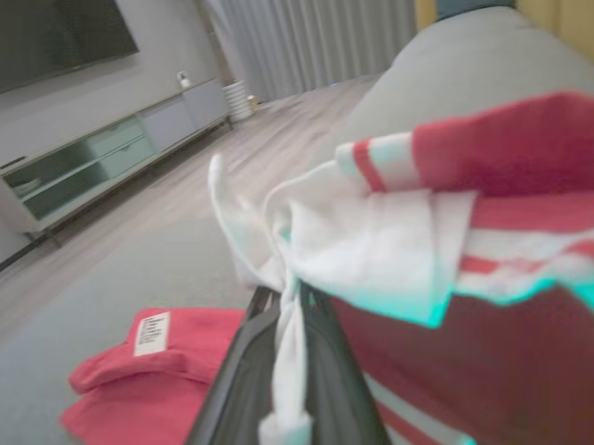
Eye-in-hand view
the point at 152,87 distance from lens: 274 cm
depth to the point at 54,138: 201 cm
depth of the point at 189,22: 318 cm
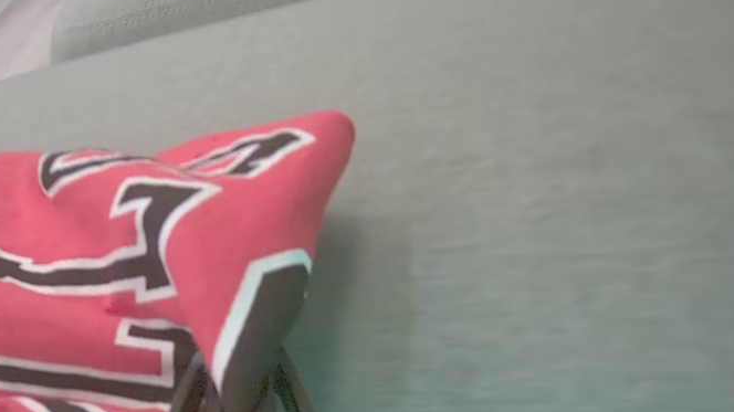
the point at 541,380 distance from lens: 11 cm
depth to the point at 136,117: 22 cm
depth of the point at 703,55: 18 cm
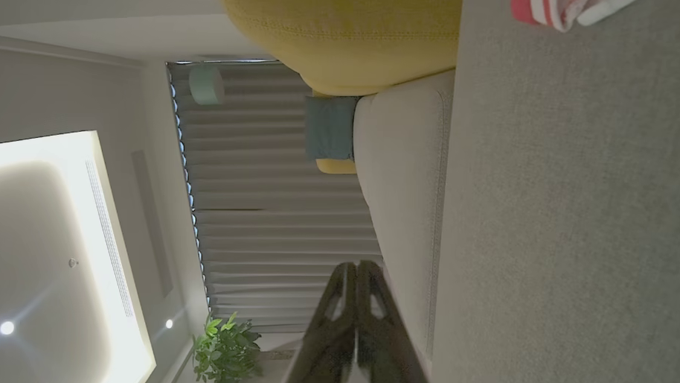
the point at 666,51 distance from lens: 13 cm
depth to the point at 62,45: 243 cm
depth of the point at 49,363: 237 cm
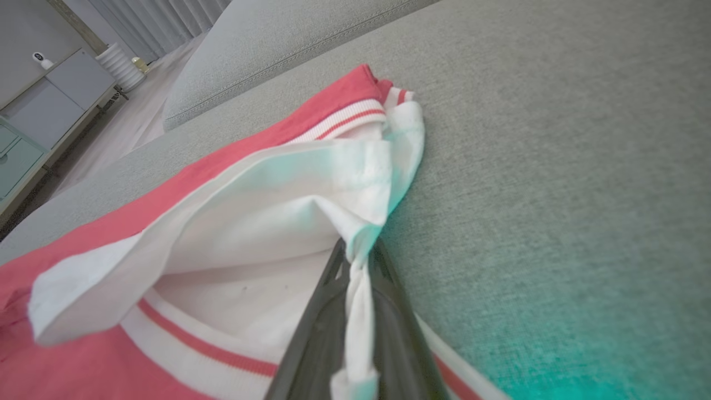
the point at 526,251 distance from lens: 8 cm
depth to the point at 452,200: 10 cm
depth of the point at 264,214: 10 cm
